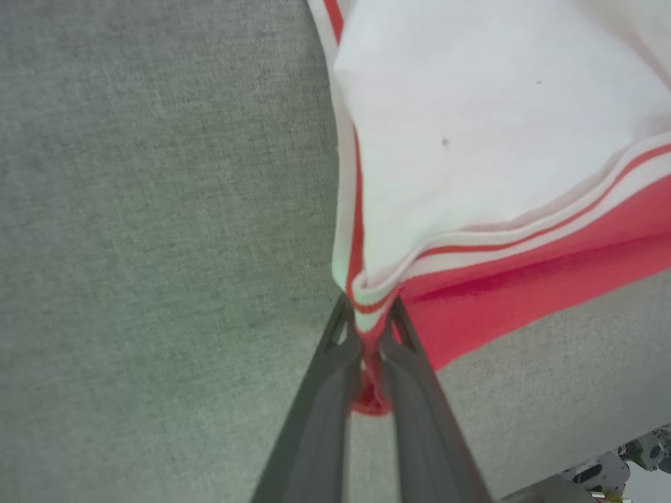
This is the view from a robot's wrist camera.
[INFO] measured depth of the surface at (98, 298) (cm): 12.5
[INFO] the surface at (278, 352) depth (from camera) (cm): 13.7
[INFO] depth of the surface at (169, 211) (cm): 12.1
[INFO] distance from camera to the surface at (67, 355) (cm): 12.8
[INFO] the surface at (18, 140) camera distance (cm): 11.3
[INFO] Euclidean distance the surface at (169, 211) to the surface at (18, 140) (cm): 5.0
[INFO] camera-to-surface at (2, 425) distance (cm): 13.2
[INFO] spatial distance the surface at (358, 20) to the surface at (2, 425) (cm): 18.6
